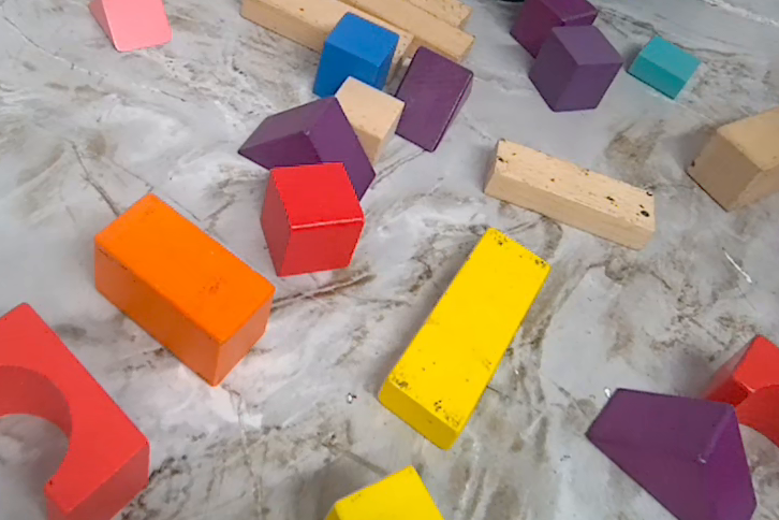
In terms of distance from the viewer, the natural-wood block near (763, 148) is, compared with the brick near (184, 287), farther.
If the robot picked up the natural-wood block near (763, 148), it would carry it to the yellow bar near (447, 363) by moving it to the left in the frame.
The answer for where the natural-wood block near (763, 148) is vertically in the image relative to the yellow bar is up.
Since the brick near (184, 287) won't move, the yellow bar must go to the left in the image to meet it.
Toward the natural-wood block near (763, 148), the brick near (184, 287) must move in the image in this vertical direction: up.
